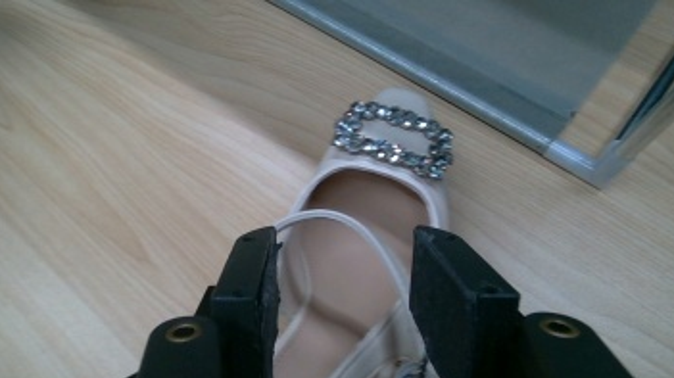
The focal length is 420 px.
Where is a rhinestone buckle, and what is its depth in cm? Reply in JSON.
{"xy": [429, 164], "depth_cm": 19.0}
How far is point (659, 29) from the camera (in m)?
0.257
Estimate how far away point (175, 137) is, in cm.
26.0
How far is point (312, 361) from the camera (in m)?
0.202
